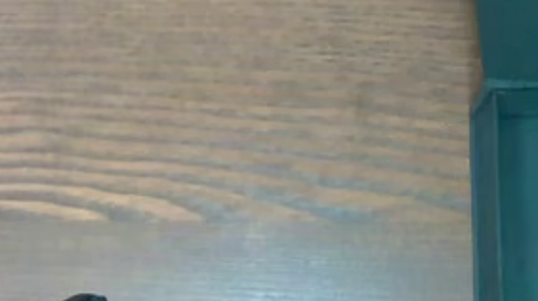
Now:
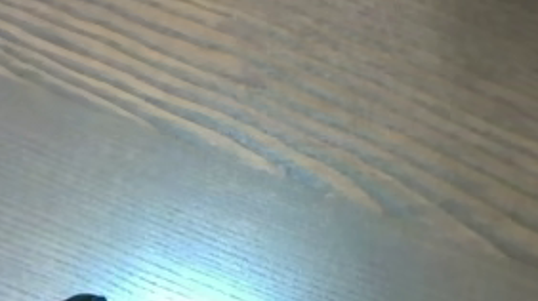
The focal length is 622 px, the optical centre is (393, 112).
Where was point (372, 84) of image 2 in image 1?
[160, 111]
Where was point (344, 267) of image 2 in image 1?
[185, 281]
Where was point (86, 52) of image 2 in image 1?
out of view
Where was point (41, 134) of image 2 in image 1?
out of view
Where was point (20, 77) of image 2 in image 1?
out of view
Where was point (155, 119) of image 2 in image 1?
out of view
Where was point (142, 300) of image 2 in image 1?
out of view
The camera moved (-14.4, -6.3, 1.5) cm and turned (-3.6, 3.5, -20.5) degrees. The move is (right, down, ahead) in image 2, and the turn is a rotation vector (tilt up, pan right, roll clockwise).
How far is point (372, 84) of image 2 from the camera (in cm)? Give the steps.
Match in image 1: (160, 111)
Lens distortion: small
Without the rotation = (160, 111) rotated by (3.6, -3.5, 20.5) degrees = (138, -19)
Shift in x = 138 − 372 = -234 px
Pixels from centre = 138 − 393 = -255 px
Depth = (focal length × move right − pixels from centre × move ahead) / shift = (622 × (-14.4) − (-255) × 1.5) / (-234) = (-8956.8 − (-382.5)) / (-234) = -8574.3 / (-234) = 36.6 cm
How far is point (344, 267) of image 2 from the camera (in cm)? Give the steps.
Match in image 1: (185, 281)
Lens distortion: small
Without the rotation = (185, 281) rotated by (3.6, -3.5, 20.5) degrees = (105, 153)
Shift in x = 105 − 344 = -239 px
Pixels from centre = 105 − 393 = -288 px
Depth = (focal length × move right − pixels from centre × move ahead) / shift = (622 × (-14.4) − (-288) × 1.5) / (-239) = (-8956.8 − (-432)) / (-239) = -8524.8 / (-239) = 35.7 cm
